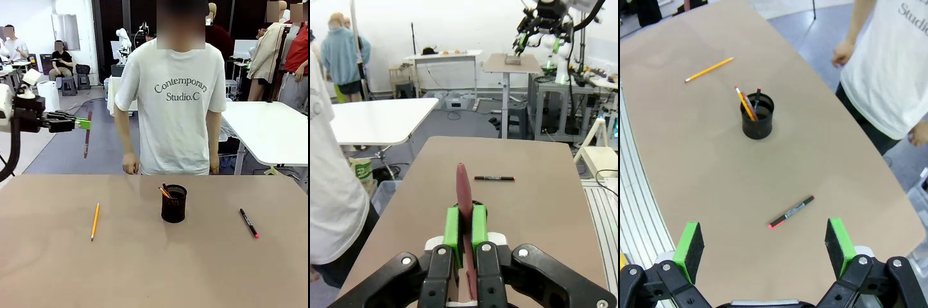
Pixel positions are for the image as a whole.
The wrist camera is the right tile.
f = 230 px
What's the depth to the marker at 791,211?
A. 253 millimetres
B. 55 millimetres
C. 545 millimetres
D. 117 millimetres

C

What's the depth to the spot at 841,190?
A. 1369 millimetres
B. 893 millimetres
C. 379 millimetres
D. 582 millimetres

D

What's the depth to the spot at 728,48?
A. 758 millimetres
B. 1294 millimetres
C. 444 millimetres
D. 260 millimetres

A

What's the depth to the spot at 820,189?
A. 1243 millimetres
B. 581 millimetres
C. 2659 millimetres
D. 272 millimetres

B

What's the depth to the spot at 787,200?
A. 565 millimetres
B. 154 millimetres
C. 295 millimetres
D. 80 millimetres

A

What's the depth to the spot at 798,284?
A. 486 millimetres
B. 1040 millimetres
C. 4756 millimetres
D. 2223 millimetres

A

